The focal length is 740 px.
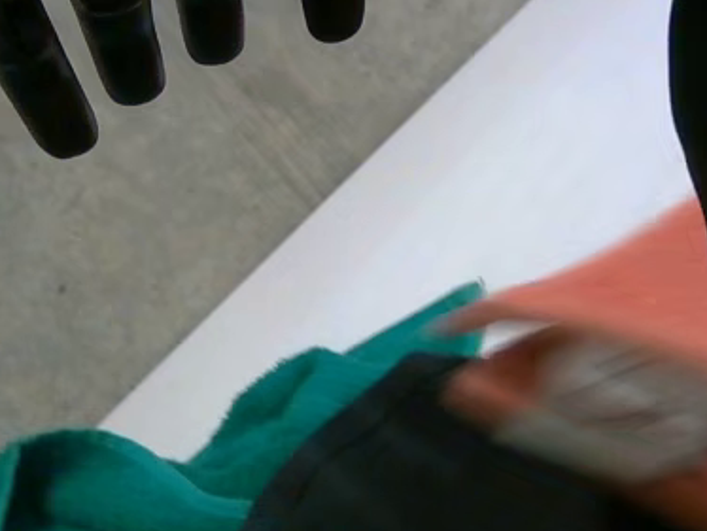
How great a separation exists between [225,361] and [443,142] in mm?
233

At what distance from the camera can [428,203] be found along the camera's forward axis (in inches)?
19.55

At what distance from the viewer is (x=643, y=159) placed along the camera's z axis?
1.168ft

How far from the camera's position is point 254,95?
639 millimetres

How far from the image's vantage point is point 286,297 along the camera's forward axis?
1.780ft

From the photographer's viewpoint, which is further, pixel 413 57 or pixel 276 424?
pixel 413 57

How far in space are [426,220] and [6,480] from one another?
11.08 inches

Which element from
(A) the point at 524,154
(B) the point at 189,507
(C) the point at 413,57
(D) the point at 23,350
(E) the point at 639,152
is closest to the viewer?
(B) the point at 189,507

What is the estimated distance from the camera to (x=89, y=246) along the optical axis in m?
0.596

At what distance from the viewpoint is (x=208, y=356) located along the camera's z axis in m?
0.560

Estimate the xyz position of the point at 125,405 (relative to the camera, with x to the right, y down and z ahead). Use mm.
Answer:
(-187, 115, 601)

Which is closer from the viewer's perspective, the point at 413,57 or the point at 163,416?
the point at 163,416

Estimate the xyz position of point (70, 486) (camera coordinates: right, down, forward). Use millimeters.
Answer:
(-130, 102, 333)

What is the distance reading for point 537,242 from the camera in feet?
1.185

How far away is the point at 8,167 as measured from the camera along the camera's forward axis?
56.7 centimetres

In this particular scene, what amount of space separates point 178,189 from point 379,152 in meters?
0.182

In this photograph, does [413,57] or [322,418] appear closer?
[322,418]

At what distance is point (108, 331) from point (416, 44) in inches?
14.80

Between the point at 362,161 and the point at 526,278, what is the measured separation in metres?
0.366

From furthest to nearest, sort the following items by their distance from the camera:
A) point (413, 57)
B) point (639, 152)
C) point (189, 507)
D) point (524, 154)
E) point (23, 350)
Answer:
point (413, 57) → point (23, 350) → point (524, 154) → point (639, 152) → point (189, 507)

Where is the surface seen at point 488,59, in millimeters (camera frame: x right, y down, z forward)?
(120, -182, 672)

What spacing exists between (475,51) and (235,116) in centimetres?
24.6

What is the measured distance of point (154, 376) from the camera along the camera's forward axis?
2.000ft
